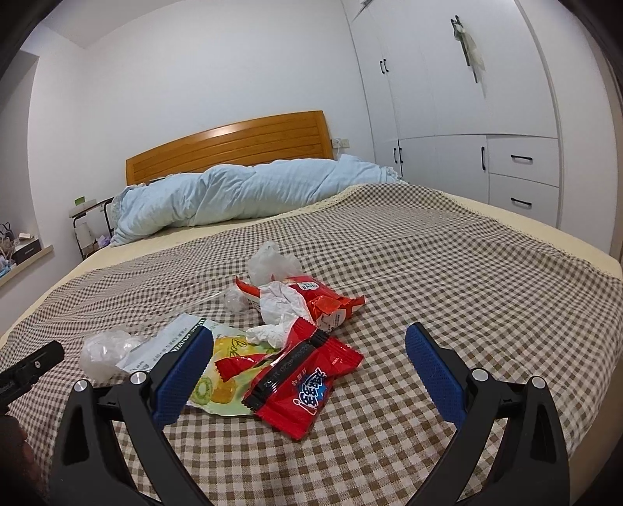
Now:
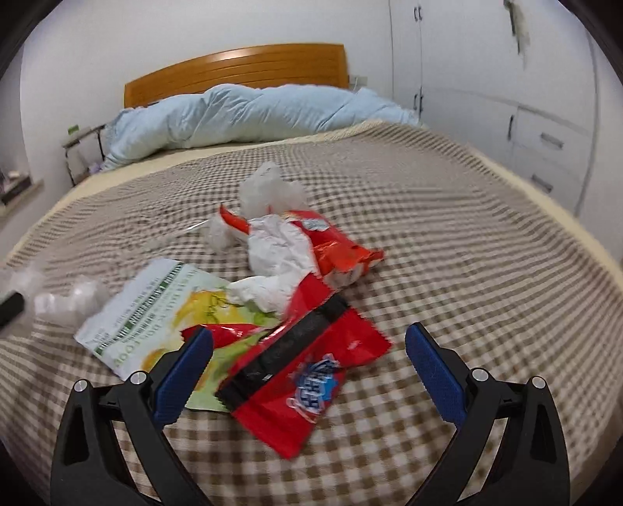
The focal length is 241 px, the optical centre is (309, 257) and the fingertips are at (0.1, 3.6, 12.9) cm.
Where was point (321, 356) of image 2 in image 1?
[313, 370]
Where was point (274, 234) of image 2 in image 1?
[278, 295]
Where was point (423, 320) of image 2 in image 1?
[396, 342]
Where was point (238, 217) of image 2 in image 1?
[249, 285]
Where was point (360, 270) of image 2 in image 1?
[344, 314]
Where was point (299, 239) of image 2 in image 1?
[296, 297]
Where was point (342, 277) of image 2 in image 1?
[329, 320]
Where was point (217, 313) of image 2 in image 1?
[238, 350]
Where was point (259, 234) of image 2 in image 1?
[267, 296]
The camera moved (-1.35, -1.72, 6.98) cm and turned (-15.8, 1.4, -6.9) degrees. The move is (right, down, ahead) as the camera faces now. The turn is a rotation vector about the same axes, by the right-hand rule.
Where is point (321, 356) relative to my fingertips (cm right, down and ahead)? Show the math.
In image 1: (313, 370)
Lens distortion: too large to triangulate
Estimated depth ≈ 12.6 cm
Right of the camera ≈ 0.6 cm
Down from the camera ≈ 5.5 cm
From the fingertips = (right, down, depth) - fingertips = (0.6, 5.5, 12.6) - (0.1, 3.6, 12.9) = (0.5, 1.9, -0.3) cm
Is that point where the fingertips would close? maybe
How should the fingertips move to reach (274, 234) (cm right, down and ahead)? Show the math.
In image 1: (278, 295)
Lens distortion: small
With the camera's turn undone = (278, 295) rotated by (15.8, -1.4, 6.9) degrees = (272, 224)
Shift in y = 224 - 234 = -10 px
Pixels from centre = 224 - 257 = -33 px
Depth = (focal length × move down - pixels from centre × move ahead) / shift = (241 × (-1.72) - (-33) × 6.98) / (-10) = (-414.52 - (-230.34)) / (-10) = -184.18 / (-10) = 18.4 cm
Right of the camera = (x - centre x) × depth / focal length = (274 - 309) × 18.4 / 241 = -2.7 cm
Down from the camera = (y - centre y) × depth / focal length = (234 - 257) × 18.4 / 241 = -1.8 cm
From the fingertips = (right, down, depth) - fingertips = (-2.7, -1.8, 18.4) - (0.1, 3.6, 12.9) = (-2.8, -5.4, 5.5) cm
Is that point where the fingertips would close? no
